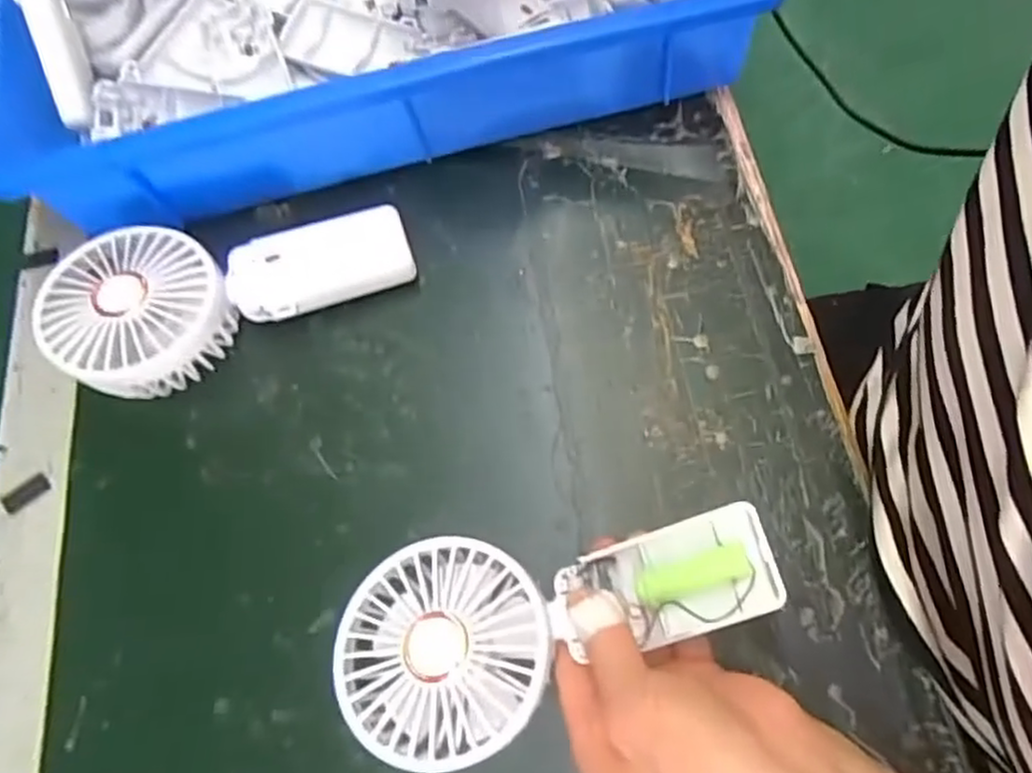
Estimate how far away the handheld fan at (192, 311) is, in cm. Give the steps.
Opposite edges: (38, 348), (404, 226)
Physical size ≈ 20.1 cm
Size in the image = √((404 − 38)² + (348 − 226)²) = 386 px
Focal length ≈ 700 px
Depth = focal length × physical size ÷ size in the image = 700 × 20.1 ÷ 386 = 36.5 cm
